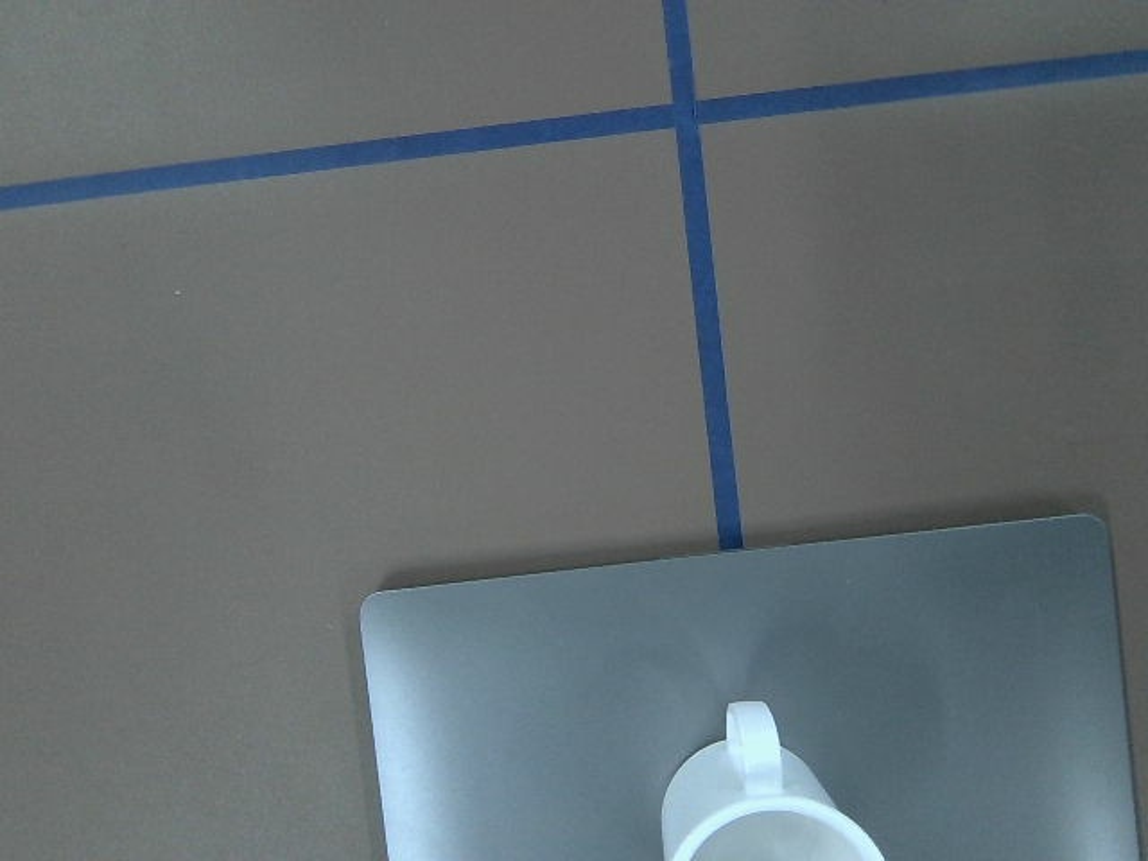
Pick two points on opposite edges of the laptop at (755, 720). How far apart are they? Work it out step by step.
True span ≈ 30.1 cm
Edge pixels: (375, 756), (1122, 686)
Apparent span = √((1122 - 375)² + (756 - 686)²) = 750 px
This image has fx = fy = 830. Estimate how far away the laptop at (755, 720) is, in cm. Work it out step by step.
Depth = focal length × true span / apparent span = 830 × 30.1 / 750 = 33.3 cm
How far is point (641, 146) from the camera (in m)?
0.340
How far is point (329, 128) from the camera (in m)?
0.344
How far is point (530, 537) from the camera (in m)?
0.345
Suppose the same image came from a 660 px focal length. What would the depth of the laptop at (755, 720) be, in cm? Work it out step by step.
Depth = focal length × true span / apparent span = 660 × 30.1 / 750 = 26.5 cm
